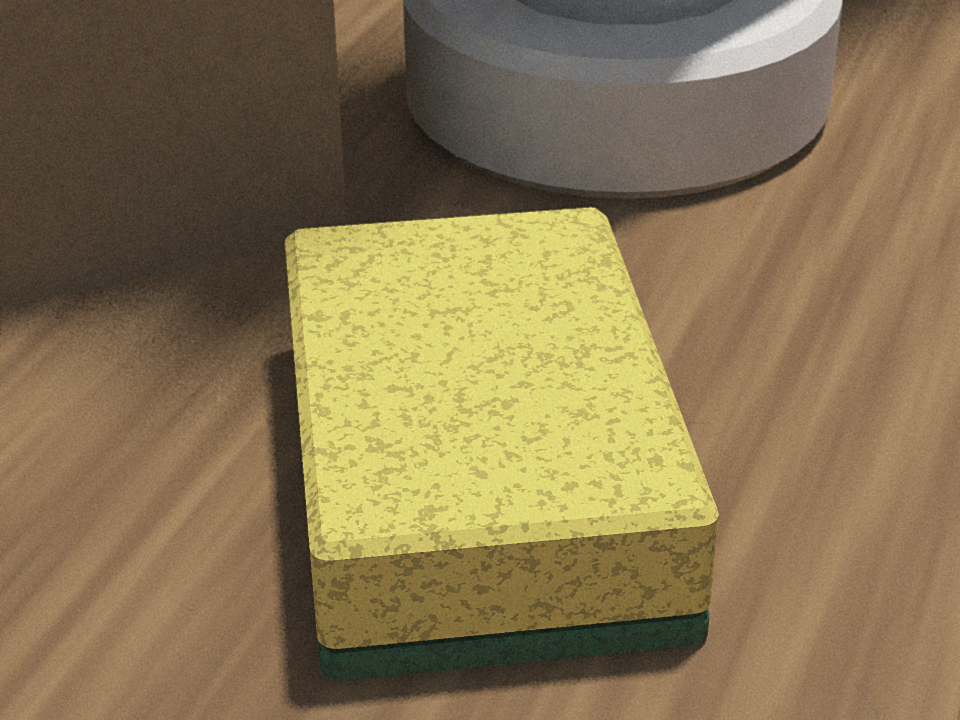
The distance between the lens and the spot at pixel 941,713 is 27.7 centimetres.
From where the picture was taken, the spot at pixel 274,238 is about 39.1 centimetres away.
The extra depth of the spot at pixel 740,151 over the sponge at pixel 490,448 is 11.9 centimetres.
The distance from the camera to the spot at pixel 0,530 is 31.5 centimetres.
